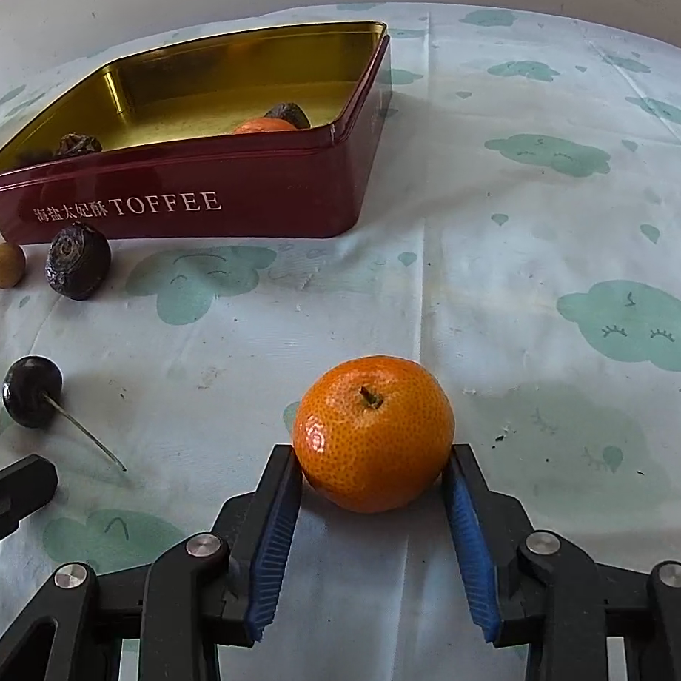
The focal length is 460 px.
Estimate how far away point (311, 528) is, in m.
0.119
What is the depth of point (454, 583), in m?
0.108
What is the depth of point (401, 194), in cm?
20.6
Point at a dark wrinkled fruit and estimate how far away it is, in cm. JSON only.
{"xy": [78, 255], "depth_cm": 17.2}
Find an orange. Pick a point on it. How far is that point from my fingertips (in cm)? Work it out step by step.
Where the fingertips would meet: at (374, 468), depth ≈ 12.9 cm
Orange: at (374, 425), depth ≈ 10.3 cm
Ahead = object depth - fingertip depth = 10.3 - 12.9 = -2.6 cm
Right of the fingertips ≈ 0.0 cm
Down from the fingertips ≈ -1.7 cm
Straight-line distance = √(ahead² + right² + down²) = √((-2.6)² + 0.0² + (-1.7)²) = 3.1 cm
